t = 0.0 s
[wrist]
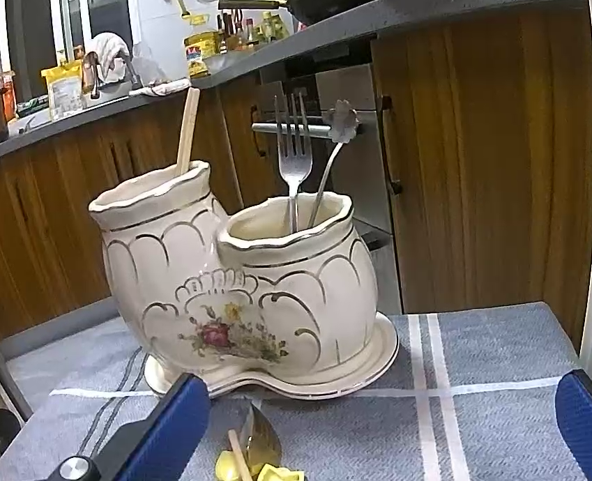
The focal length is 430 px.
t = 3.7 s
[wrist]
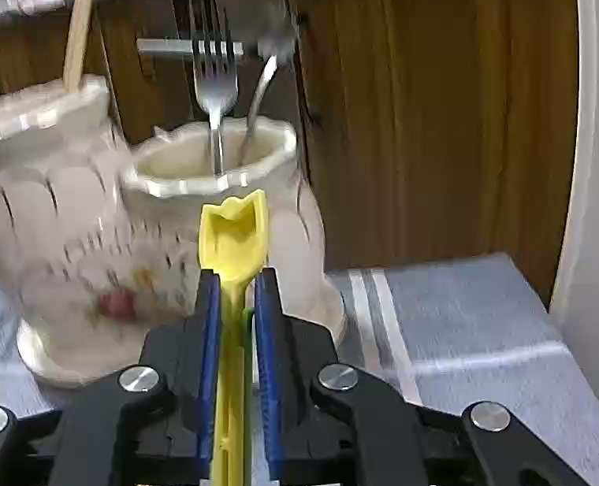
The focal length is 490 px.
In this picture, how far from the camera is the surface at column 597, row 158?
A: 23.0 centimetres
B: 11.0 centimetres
A
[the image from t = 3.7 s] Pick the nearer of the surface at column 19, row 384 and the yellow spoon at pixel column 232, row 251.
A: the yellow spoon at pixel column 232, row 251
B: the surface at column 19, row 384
A
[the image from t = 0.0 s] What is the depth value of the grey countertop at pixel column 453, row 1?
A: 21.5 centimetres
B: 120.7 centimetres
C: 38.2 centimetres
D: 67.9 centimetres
C
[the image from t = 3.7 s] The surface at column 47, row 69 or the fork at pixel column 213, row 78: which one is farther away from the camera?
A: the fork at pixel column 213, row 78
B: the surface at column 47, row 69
B
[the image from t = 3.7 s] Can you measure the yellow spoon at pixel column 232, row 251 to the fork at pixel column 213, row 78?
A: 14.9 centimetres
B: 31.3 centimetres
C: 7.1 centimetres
A
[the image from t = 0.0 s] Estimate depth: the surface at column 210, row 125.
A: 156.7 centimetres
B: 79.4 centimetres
A
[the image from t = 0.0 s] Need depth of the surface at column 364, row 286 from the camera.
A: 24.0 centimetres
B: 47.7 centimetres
A
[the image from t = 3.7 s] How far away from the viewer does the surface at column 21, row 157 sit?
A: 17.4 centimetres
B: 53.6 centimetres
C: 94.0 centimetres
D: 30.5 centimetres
A
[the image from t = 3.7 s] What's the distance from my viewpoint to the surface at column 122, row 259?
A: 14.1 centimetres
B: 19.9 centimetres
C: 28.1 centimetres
B
